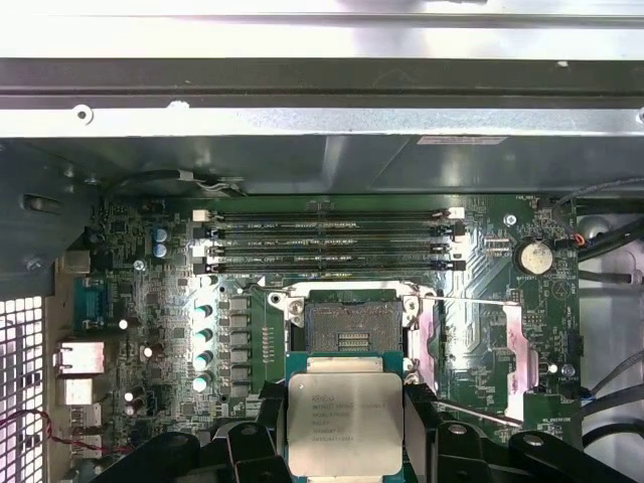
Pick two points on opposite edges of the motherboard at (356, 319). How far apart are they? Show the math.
Physical size: about 30.8 cm
Opposite edges: (74, 322), (578, 318)
Size in pixels = sqrt((578 - 74)^2 + (322 - 318)^2) = 504 px
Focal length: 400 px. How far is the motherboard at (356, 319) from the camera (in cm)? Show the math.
Distance = focal length * physical size / size in pixels = 400 * 30.8 / 504 = 24.4 cm
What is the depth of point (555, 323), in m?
0.250
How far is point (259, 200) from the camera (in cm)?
24.5
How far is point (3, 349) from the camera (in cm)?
17.8
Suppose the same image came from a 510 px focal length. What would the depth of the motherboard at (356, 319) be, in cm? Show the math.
Distance = focal length * physical size / size in pixels = 510 * 30.8 / 504 = 31.2 cm
